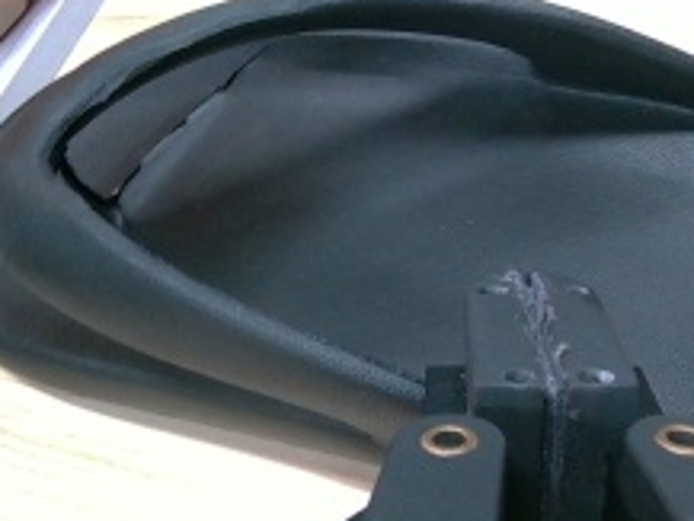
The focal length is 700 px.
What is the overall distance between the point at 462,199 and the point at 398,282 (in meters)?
0.026

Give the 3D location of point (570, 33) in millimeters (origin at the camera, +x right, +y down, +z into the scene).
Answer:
(52, -53, 157)

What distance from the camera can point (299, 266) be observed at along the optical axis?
0.587 ft

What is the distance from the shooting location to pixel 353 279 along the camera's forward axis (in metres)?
0.172

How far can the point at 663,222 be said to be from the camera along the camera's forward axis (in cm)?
15.0

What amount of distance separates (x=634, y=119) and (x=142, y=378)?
0.439ft

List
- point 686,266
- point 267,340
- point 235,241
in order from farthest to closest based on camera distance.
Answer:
point 235,241 > point 686,266 > point 267,340

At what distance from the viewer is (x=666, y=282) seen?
0.140m

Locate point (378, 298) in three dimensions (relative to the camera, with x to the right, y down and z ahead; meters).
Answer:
(0.008, 0.009, 0.167)

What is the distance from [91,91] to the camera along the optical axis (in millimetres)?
153

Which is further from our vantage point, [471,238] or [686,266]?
[471,238]

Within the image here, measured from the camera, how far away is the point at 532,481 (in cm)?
7.6

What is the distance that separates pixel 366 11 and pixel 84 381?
0.373 ft

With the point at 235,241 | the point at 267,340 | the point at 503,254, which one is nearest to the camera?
the point at 267,340

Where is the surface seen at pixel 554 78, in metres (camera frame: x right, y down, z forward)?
(0.051, -0.045, 0.167)

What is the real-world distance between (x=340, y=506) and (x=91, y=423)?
0.257 ft

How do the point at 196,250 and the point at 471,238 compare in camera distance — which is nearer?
the point at 471,238

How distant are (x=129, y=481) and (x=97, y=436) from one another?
0.018m

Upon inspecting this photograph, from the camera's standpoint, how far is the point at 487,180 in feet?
0.561

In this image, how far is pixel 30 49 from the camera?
0.271 m

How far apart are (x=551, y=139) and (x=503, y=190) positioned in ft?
0.058

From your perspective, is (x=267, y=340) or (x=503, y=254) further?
(x=503, y=254)

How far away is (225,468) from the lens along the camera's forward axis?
6.83 inches
